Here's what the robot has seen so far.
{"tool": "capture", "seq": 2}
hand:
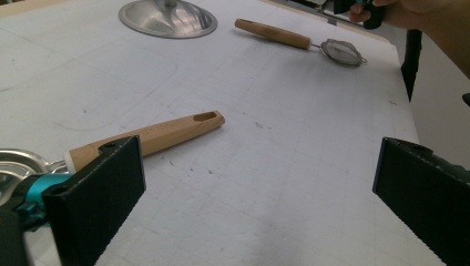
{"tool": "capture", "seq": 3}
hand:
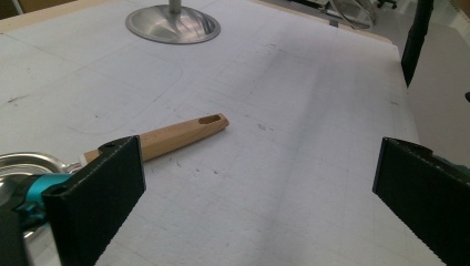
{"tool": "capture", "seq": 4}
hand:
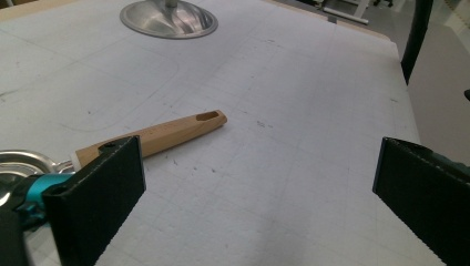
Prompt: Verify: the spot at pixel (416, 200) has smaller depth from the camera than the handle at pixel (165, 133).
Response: yes

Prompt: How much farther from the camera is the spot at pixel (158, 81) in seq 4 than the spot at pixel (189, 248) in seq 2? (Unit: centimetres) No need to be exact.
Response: 12 centimeters

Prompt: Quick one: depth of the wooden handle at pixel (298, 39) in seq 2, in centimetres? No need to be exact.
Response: around 37 centimeters

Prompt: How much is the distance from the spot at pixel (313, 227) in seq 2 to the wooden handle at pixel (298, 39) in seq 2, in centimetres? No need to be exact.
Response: around 29 centimeters

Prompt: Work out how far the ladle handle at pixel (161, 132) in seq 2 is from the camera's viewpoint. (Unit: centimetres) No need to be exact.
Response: around 18 centimeters

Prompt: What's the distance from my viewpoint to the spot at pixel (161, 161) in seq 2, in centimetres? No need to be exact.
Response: around 19 centimeters

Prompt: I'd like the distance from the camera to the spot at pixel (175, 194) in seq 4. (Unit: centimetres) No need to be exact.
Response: around 17 centimeters

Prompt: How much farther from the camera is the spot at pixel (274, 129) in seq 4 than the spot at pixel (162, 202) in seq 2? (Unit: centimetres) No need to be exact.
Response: 7 centimeters

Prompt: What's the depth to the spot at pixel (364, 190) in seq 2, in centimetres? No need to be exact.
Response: around 20 centimeters

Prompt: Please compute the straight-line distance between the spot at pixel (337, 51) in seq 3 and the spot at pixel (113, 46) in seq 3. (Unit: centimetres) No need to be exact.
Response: around 35 centimeters

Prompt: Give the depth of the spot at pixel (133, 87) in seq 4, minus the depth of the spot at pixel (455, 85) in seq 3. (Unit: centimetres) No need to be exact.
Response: -159 centimeters

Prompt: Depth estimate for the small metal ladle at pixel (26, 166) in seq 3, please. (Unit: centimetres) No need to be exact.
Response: around 16 centimeters

